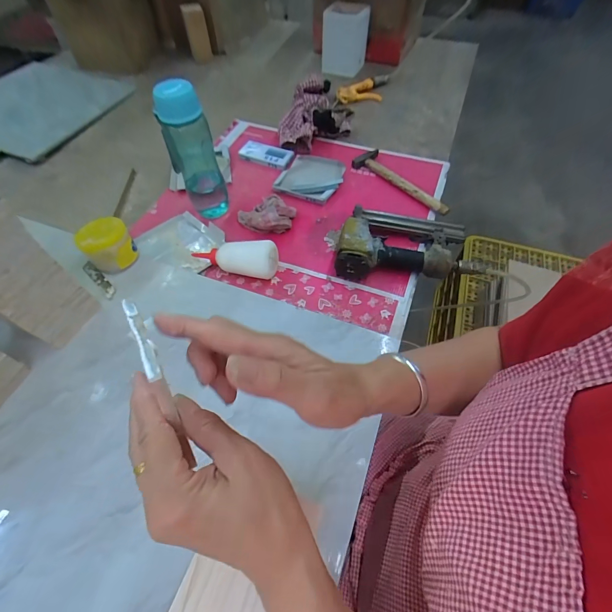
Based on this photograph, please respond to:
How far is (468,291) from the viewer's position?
100.3 centimetres

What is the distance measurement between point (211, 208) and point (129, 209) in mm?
187

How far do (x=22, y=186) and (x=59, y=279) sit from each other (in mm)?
497

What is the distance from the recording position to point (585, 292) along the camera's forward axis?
0.779ft

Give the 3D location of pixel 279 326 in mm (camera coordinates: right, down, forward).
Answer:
(-42, 32, 515)

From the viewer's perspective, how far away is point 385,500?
17.64 inches

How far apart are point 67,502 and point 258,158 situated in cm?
72.9

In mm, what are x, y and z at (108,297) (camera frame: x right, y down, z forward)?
(-329, -14, 540)

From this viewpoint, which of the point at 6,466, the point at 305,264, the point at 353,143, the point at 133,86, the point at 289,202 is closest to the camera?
the point at 6,466

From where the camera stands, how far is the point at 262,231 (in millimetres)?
642

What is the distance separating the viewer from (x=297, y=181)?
2.363ft

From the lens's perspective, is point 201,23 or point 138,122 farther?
point 201,23

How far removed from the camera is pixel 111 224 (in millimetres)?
545

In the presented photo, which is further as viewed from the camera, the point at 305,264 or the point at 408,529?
the point at 305,264

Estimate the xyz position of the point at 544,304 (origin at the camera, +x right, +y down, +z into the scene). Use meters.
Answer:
(0.206, -0.002, 0.280)

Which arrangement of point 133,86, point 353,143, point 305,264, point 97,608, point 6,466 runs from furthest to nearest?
point 133,86, point 353,143, point 305,264, point 6,466, point 97,608

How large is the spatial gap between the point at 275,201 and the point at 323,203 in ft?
0.370

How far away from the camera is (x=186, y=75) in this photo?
1.173 meters

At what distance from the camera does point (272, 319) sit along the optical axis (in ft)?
1.712

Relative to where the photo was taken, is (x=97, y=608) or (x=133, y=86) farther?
(x=133, y=86)

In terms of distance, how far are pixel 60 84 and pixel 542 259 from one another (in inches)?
63.73

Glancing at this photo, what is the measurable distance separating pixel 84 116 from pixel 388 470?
1103 millimetres

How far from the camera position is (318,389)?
19.9 cm
